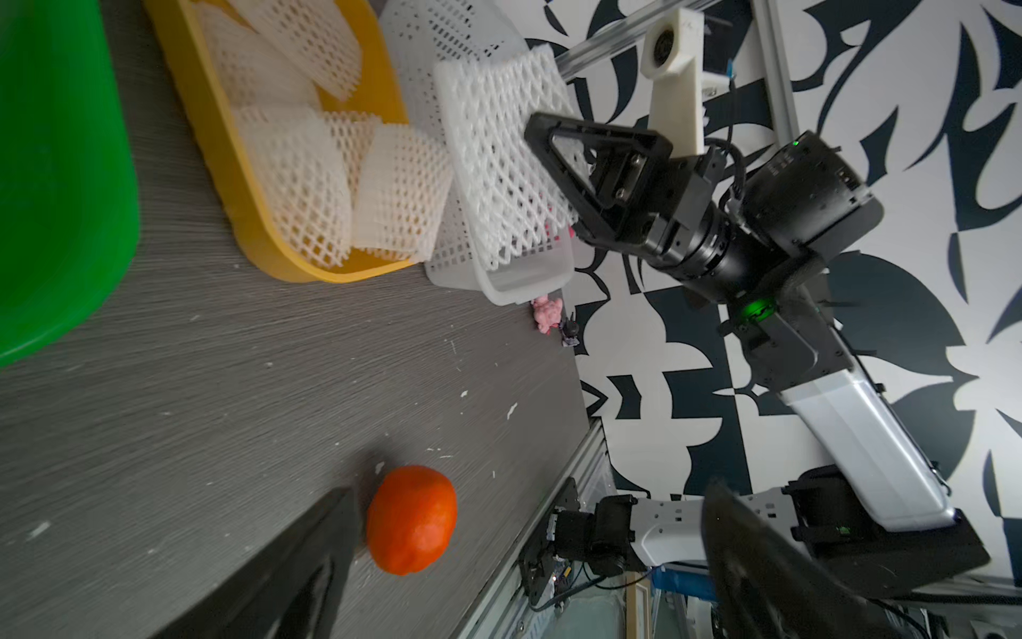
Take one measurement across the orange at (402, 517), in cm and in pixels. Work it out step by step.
Real size: about 7.0 cm
Edge pixels: (370, 505), (450, 536)
Size in the image = sqrt((450 - 370)^2 + (536 - 505)^2) = 86 px
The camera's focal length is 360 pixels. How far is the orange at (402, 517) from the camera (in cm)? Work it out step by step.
Distance = focal length * real size / size in the image = 360 * 7.0 / 86 = 29.3 cm
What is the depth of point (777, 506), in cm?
38.8
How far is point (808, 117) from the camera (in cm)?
57.3
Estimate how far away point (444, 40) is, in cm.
46.9
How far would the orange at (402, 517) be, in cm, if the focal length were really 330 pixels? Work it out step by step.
Distance = focal length * real size / size in the image = 330 * 7.0 / 86 = 26.9 cm
